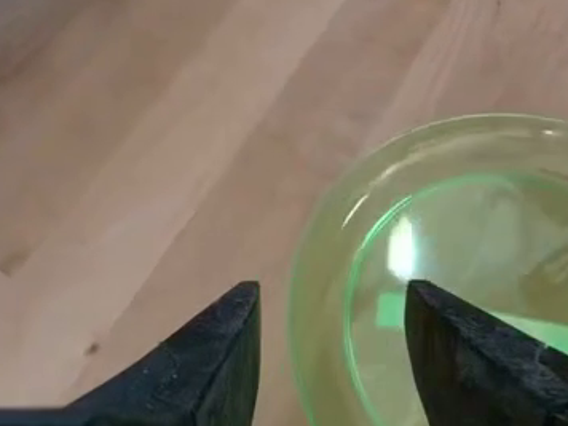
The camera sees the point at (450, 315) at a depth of 3 in.
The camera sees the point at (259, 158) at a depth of 9 in.
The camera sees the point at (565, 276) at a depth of 9 in.
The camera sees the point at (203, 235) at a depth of 9 in.
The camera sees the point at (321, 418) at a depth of 8 in.
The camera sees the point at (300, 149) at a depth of 9 in.
